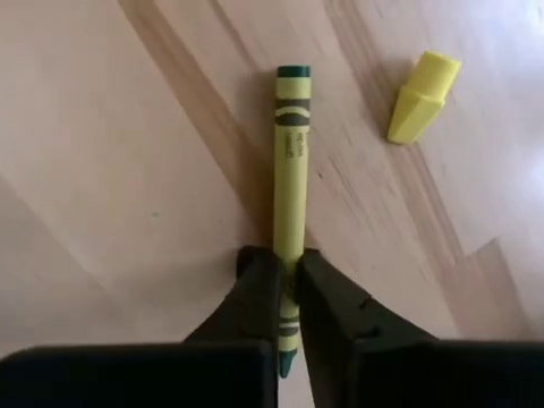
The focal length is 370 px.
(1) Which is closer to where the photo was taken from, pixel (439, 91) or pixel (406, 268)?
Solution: pixel (439, 91)
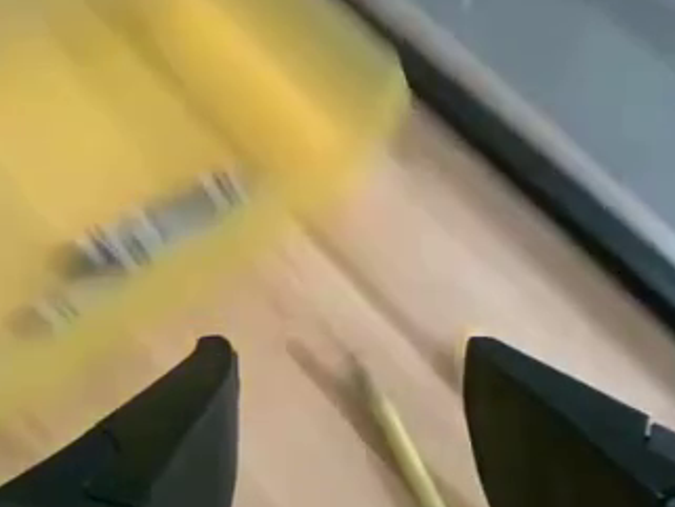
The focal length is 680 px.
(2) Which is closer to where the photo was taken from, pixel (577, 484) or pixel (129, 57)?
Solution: pixel (577, 484)
